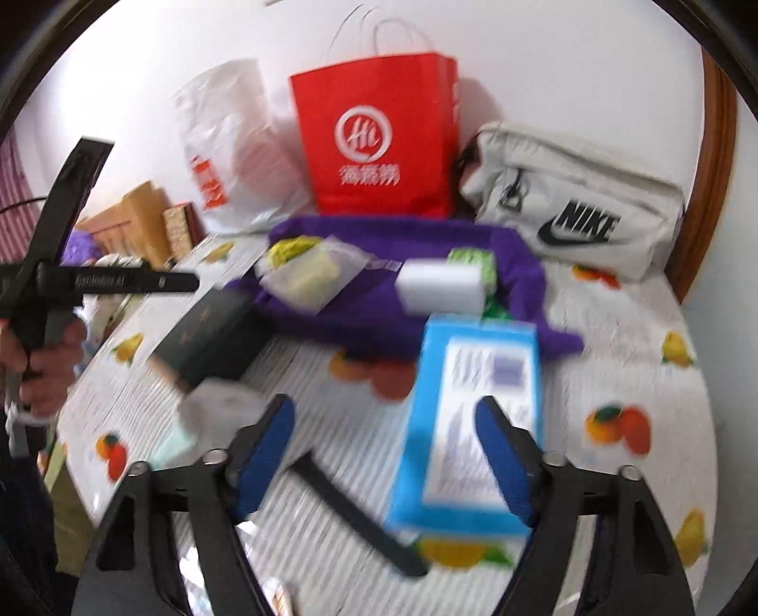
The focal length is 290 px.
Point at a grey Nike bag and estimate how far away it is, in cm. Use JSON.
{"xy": [585, 204], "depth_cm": 28.7}
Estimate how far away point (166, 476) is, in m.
0.059
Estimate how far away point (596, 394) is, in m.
0.219
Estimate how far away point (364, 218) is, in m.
0.408
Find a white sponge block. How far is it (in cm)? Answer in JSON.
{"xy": [427, 285], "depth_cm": 26.7}
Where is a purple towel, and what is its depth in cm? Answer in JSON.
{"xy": [388, 334], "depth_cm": 25.8}
